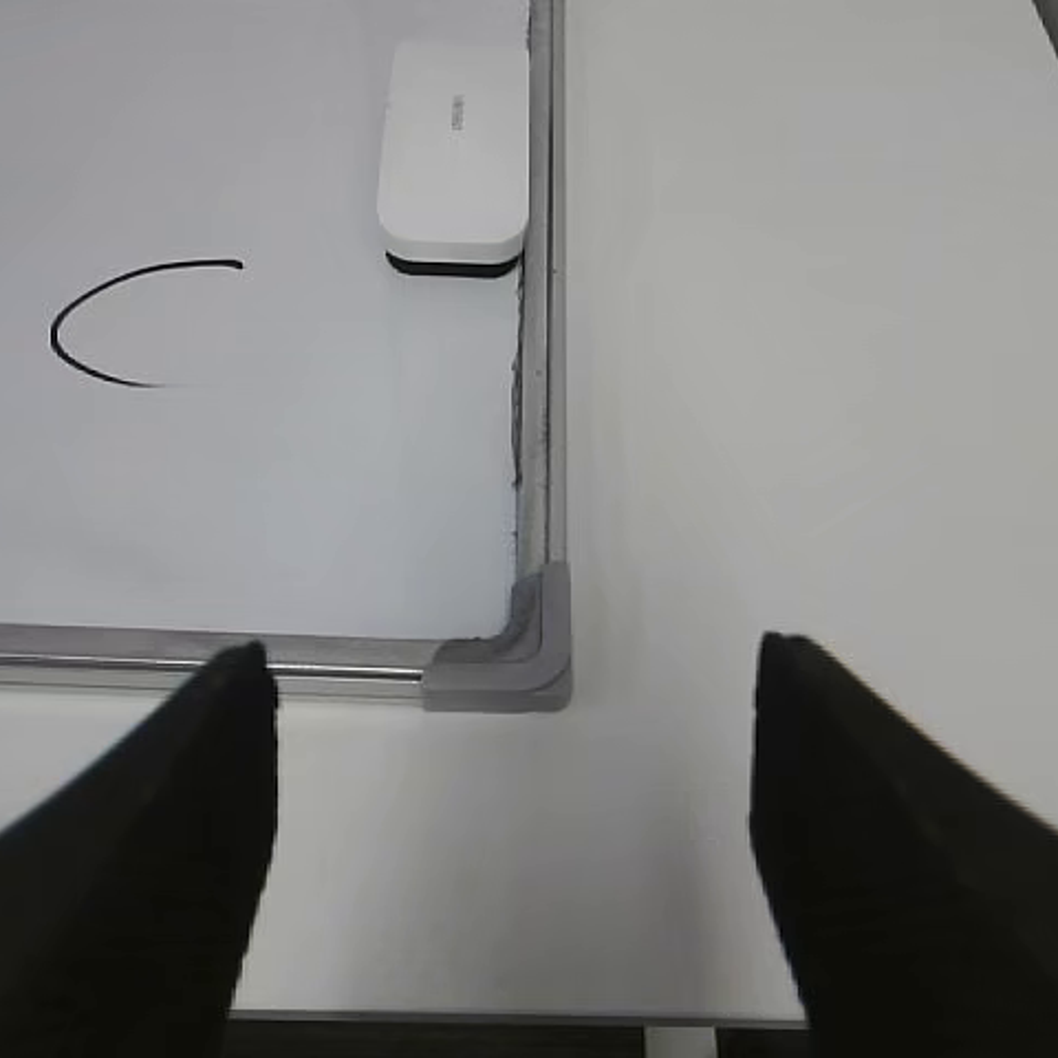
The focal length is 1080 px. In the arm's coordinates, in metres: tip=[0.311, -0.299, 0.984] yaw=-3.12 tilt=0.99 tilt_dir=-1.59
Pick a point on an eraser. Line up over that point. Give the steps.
Eraser: at (455, 150)
Where the gripper would land: (462, 990)
Gap right in the picture ≈ -0.006 m
Gap up in the picture ≈ 0.318 m
Picture right, in the arm's axes = (cos(yaw), sin(yaw)) = (cos(-3.12), sin(-3.12)) = (-1.000, -0.022)
Picture up, in the arm's axes = (-sin(yaw), cos(yaw)) = (0.022, -1.000)
Move = gap right · picture right + gap up · picture up = -0.006 · (-1.000, -0.022) + 0.318 · (0.022, -1.000) = (0.013, -0.318) m
Goal = tip + move = (0.311, -0.299) + (0.013, -0.318) = (0.324, -0.617) m
Length of the move = √(0.013² + (-0.318)²) = 0.318 m
Lined up before moving (within 0.02 m)? 0.318 ≥ 0.02, so no
